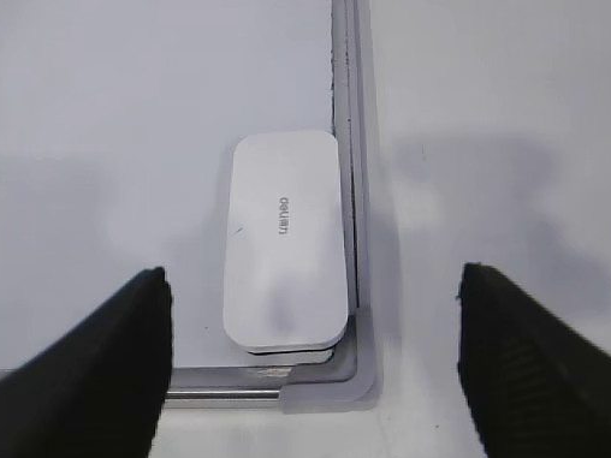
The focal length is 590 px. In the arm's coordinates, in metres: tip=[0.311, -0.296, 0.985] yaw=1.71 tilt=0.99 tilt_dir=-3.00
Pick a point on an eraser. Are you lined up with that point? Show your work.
Eraser: pixel (285, 253)
Spot straight below the gripper: (311, 448)
Error right in the image ≈ -0.011 m
Error up in the image ≈ 0.085 m
Image right, in the arm's axes = (cos(yaw), sin(yaw)) = (cos(1.71), sin(1.71)) = (-0.139, 0.990)
Image up, in the arm's axes = (-sin(yaw), cos(yaw)) = (-0.990, -0.139)
Move = error right × image right + error up × image up = -0.011 × (-0.139, 0.990) + 0.085 × (-0.990, -0.139) = (-0.083, -0.023) m
Target = tip + move = (0.311, -0.296) + (-0.083, -0.023) = (0.228, -0.319) m
Distance to move = √((-0.083)² + (-0.023)²) = 0.086 m
Lined up (within 0.02 m)? 0.086 ≥ 0.02, so no
